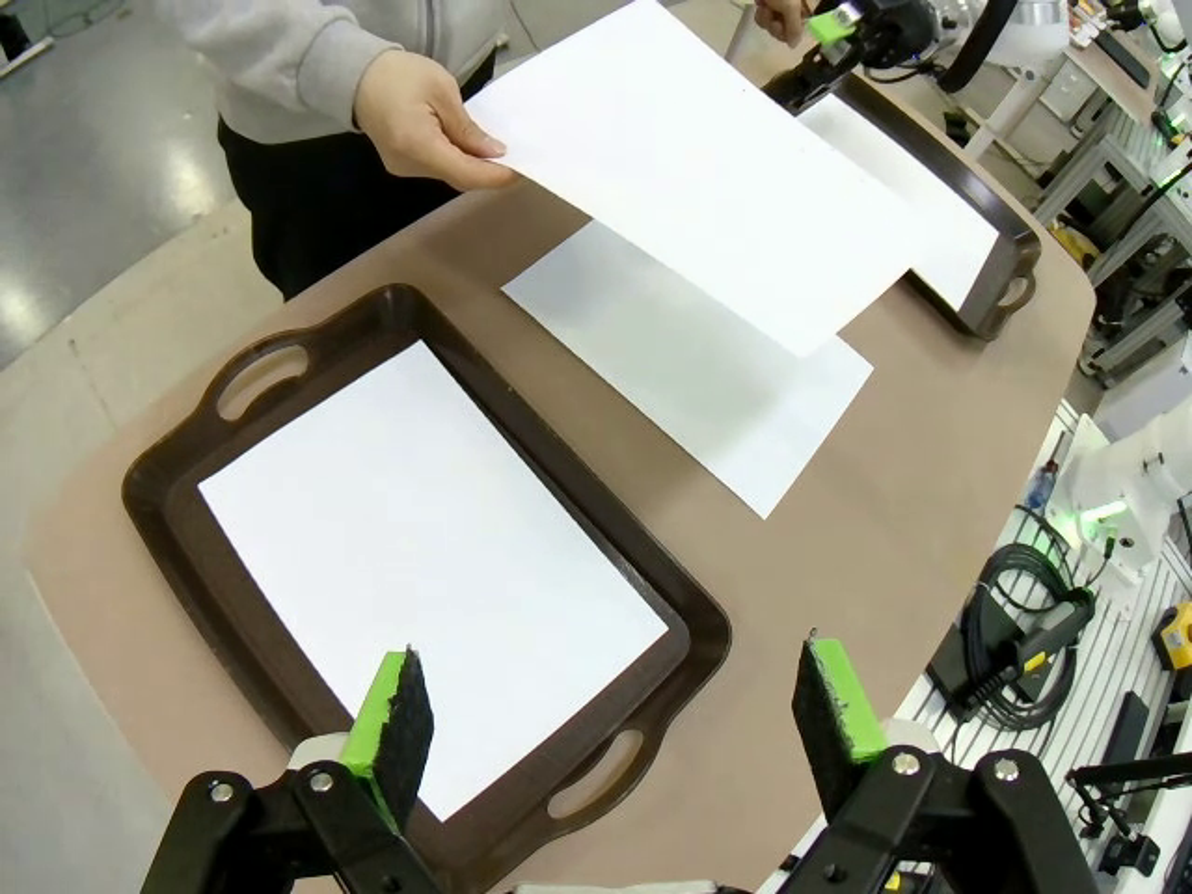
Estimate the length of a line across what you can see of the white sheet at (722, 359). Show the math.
Actual size ≈ 29.2 cm
Opposite edges: (578, 233), (819, 443)
Size in the image = sqrt((819 - 578)^2 + (443 - 233)^2) = 320 px
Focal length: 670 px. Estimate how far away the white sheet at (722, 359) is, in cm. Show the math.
Depth = focal length * actual size / size in the image = 670 * 29.2 / 320 = 61.1 cm
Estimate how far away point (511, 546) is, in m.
0.476
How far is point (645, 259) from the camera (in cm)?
60.9
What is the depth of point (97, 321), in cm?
137.2
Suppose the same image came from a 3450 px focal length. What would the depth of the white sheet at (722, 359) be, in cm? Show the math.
Depth = focal length * actual size / size in the image = 3450 * 29.2 / 320 = 314.8 cm
